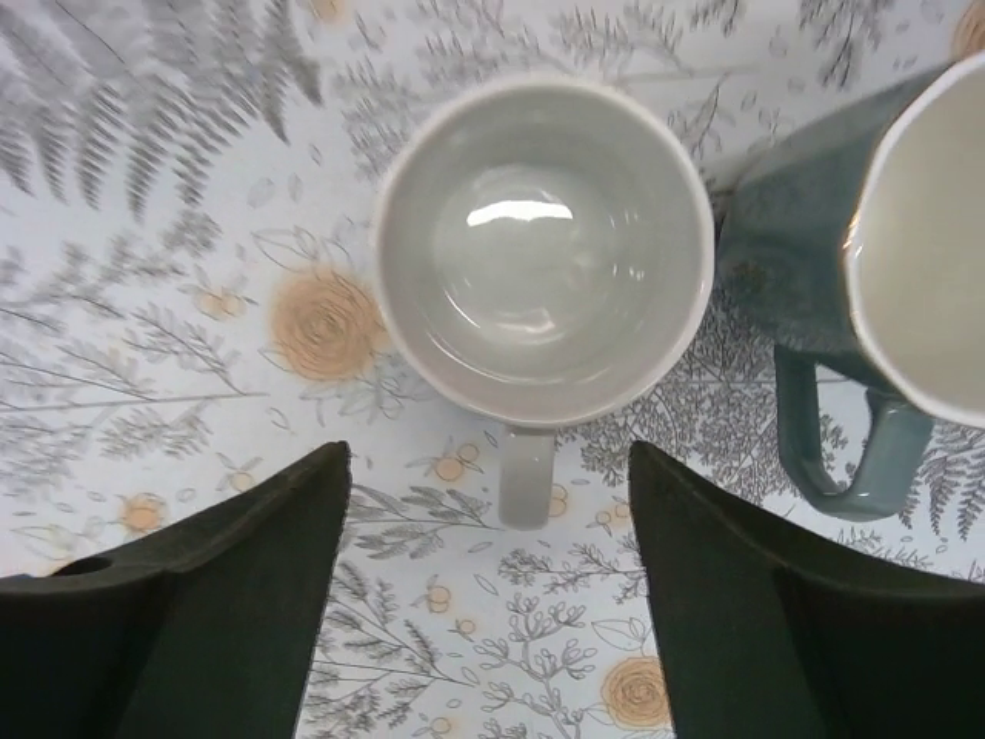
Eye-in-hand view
Operator: Sweeping a sheet leftward across the whole view, which ends up covered first: the pale mug at x=542, y=248 or the teal mug at x=924, y=231?
Robot: the teal mug
Operator: Scanning the image from left to right, is the pale mug at x=542, y=248 passed before the teal mug at x=924, y=231?
Robot: yes
